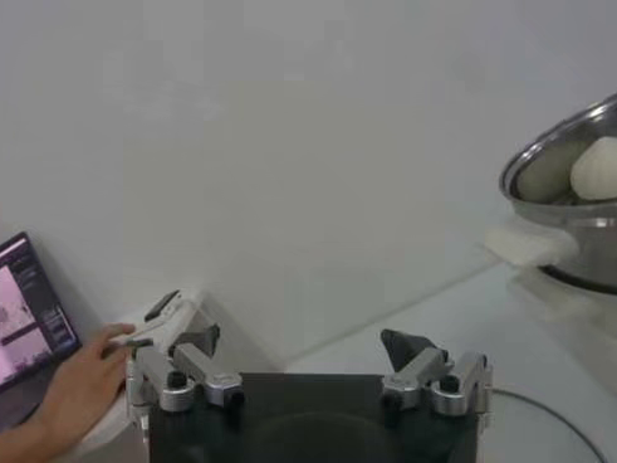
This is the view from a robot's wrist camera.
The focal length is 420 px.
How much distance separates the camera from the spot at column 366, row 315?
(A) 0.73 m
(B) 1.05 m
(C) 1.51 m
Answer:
A
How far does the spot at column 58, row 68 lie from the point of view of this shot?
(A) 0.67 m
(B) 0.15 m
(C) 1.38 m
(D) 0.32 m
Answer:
A
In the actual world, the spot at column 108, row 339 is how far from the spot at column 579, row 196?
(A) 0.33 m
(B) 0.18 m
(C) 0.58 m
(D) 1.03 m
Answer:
C
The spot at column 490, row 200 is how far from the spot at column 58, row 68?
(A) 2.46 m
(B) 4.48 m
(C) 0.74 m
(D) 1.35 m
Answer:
C
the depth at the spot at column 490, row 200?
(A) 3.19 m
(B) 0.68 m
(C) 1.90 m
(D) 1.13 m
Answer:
B
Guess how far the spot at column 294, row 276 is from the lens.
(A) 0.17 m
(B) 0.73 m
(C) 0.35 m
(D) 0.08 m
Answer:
B
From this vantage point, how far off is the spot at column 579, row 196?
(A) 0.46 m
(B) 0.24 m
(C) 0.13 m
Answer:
A
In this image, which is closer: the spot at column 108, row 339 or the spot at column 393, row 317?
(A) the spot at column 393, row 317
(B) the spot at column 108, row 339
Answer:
B
